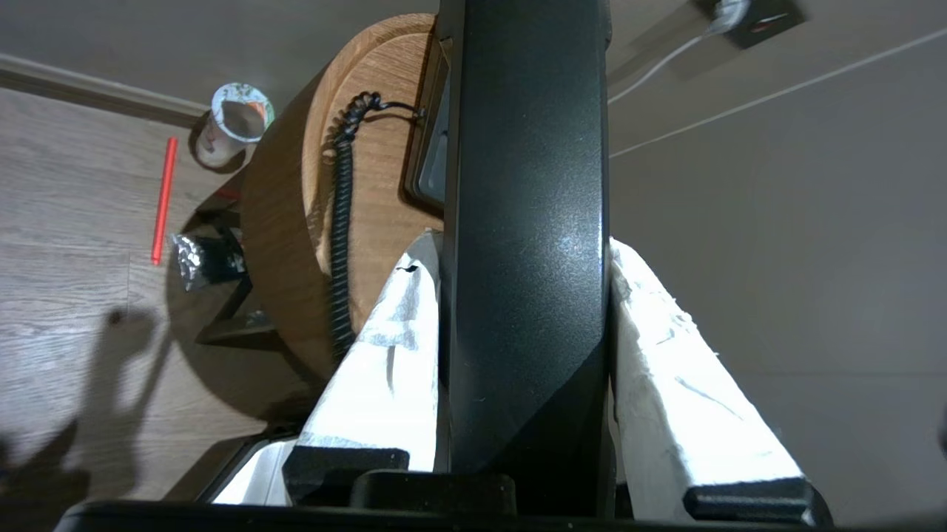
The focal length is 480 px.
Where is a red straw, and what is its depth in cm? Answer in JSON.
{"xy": [172, 139], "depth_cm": 85.4}
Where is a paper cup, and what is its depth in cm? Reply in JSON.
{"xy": [241, 108], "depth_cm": 78.4}
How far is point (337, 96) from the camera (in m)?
0.399
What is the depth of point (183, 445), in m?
0.807
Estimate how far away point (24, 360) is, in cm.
68.8
